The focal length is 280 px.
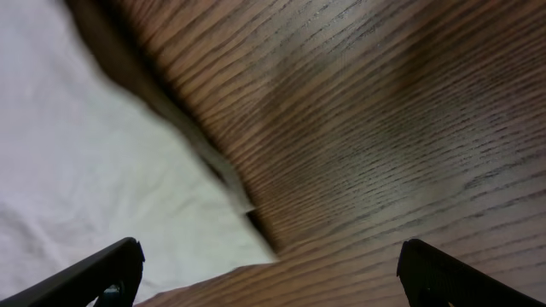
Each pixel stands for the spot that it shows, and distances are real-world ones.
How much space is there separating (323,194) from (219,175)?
7.2 cm

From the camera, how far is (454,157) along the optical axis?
0.443 feet

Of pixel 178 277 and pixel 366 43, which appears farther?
pixel 178 277

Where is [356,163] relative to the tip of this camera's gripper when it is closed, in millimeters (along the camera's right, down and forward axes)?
(48, -29, 59)

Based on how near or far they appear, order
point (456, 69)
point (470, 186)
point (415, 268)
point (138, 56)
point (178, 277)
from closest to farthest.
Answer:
point (415, 268) → point (456, 69) → point (470, 186) → point (138, 56) → point (178, 277)

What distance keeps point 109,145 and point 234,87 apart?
125 millimetres

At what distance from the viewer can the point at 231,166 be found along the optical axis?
7.26 inches

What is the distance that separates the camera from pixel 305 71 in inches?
5.49

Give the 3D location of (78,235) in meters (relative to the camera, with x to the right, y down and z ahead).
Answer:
(-0.211, 0.092, 0.300)

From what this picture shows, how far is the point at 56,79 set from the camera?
20.2 cm

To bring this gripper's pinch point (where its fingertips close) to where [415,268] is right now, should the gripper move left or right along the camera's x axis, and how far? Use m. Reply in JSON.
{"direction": "right", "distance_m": 0.045}

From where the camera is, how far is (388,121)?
0.14 m

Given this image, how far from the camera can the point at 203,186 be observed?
0.20 metres

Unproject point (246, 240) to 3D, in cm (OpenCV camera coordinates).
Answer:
(-1.8, 6.8, 21.4)

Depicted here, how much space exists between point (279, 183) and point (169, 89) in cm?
9.1

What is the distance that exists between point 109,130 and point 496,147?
0.24 meters

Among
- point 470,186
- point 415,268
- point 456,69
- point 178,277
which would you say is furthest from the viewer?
point 178,277

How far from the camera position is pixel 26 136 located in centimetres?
24.8

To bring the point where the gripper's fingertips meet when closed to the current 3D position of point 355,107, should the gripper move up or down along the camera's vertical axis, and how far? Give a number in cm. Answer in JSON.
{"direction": "up", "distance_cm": 5.8}

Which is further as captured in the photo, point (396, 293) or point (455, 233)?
point (396, 293)

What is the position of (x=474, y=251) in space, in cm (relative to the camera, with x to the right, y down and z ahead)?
(11.5, 5.6, 15.5)

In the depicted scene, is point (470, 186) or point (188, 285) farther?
point (188, 285)

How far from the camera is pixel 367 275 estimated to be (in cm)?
19.0

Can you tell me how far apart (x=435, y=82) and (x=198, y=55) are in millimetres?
121

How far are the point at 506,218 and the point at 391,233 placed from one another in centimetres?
5.7

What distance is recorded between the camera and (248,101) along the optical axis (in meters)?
0.16

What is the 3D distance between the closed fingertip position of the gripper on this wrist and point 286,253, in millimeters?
119
